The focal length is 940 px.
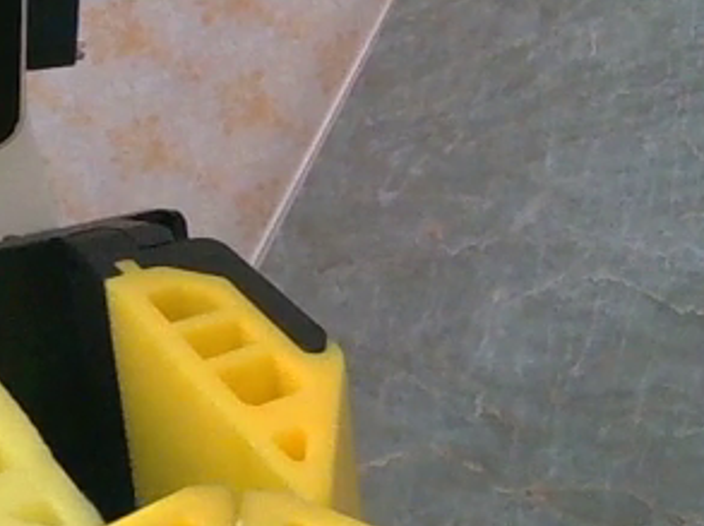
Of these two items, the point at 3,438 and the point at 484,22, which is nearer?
the point at 3,438

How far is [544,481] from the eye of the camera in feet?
1.395

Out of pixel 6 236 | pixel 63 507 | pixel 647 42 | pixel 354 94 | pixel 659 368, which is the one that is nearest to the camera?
pixel 63 507

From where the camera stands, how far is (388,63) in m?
0.673

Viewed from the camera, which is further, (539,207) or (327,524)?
(539,207)

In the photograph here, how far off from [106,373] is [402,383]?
1.220ft

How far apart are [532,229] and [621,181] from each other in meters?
0.054

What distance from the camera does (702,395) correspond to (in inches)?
15.00

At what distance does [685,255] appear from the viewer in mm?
412

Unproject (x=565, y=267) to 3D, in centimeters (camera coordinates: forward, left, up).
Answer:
(46.2, -10.0, -0.1)

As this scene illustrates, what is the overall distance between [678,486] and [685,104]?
0.172 meters

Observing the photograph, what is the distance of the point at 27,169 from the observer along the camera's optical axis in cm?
17.4

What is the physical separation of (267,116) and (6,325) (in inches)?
24.79

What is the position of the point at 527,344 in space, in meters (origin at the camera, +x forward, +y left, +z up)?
(0.463, -0.082, -0.038)

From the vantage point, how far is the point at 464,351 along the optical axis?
49.4 cm

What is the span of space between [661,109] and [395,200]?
18.9 centimetres

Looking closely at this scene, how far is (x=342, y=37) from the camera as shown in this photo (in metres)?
0.789

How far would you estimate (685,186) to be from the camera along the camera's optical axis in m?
0.425

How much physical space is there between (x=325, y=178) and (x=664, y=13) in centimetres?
27.6

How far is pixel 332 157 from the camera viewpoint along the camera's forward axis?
680 mm

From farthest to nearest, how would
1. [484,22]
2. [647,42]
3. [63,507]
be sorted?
[484,22], [647,42], [63,507]

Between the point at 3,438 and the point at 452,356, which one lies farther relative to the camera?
the point at 452,356

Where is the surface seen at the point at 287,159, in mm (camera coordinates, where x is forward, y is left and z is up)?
(798, 56, 89)
